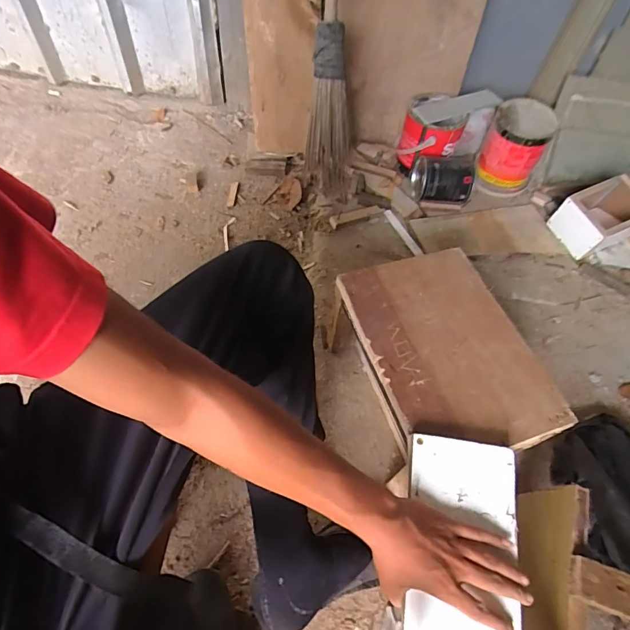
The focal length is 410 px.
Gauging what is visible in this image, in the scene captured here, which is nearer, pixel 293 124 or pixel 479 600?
pixel 479 600

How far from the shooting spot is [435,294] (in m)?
0.650

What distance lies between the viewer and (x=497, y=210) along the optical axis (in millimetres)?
1059

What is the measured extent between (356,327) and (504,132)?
0.732 metres

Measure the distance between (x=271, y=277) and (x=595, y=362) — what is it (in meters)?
0.726

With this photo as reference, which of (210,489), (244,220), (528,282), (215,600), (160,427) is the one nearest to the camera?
(160,427)

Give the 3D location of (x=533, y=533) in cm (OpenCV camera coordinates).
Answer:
(30.0, 29.9, 56.1)

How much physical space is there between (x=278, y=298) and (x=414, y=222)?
2.049 ft

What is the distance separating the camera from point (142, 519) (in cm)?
39.2

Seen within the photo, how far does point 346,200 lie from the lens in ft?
3.370

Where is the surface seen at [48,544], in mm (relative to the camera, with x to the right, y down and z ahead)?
(-224, 193, 340)

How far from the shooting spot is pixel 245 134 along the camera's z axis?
1194 mm

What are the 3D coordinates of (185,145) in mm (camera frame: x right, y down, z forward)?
(-375, -493, 1196)

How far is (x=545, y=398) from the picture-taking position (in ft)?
1.784

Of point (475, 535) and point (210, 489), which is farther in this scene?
point (210, 489)

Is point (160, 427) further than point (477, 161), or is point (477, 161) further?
point (477, 161)

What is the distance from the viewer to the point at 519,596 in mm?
418

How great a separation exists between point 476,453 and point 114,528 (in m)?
0.399

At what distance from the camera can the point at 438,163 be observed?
3.288ft

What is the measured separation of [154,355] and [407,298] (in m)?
0.429

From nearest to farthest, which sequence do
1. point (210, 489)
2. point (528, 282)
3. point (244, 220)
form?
1. point (210, 489)
2. point (528, 282)
3. point (244, 220)

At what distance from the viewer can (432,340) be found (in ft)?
1.933

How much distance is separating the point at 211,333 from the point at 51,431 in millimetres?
182
